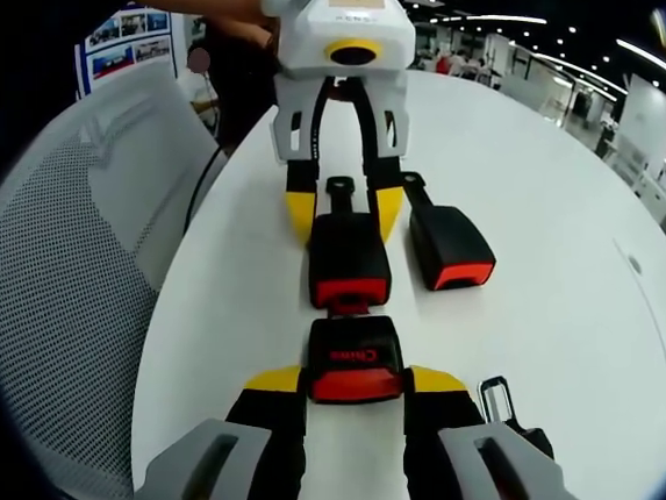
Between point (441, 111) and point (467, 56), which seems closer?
point (441, 111)

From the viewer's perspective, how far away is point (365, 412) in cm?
11.9

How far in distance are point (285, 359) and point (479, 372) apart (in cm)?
12.7

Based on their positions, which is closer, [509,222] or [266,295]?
[266,295]

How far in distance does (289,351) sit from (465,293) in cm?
13.4

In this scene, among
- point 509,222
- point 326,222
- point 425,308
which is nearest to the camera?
point 425,308

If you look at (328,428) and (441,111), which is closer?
(328,428)

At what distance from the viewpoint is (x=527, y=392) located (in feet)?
0.36

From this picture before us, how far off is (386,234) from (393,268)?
2.8 cm

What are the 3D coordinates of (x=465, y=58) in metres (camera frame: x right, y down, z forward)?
(2.773, -4.146, 3.527)

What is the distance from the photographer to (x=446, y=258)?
154 mm

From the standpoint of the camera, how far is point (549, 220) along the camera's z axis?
0.734 feet

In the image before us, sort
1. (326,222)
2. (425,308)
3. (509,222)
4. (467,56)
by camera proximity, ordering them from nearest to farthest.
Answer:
1. (425,308)
2. (326,222)
3. (509,222)
4. (467,56)

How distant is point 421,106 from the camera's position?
493 mm

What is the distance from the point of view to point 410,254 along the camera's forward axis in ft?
0.64

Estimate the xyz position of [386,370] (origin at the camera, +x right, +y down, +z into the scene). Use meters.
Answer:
(0.025, 0.057, 0.105)

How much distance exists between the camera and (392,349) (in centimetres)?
11.2

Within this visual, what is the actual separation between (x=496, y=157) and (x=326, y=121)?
0.31 meters

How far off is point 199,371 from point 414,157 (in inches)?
13.22

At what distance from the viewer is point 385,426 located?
0.368 feet

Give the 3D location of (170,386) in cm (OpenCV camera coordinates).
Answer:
(-11.4, 9.4, 12.3)

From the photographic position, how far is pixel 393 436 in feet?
0.35

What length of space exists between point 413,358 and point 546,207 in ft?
0.96
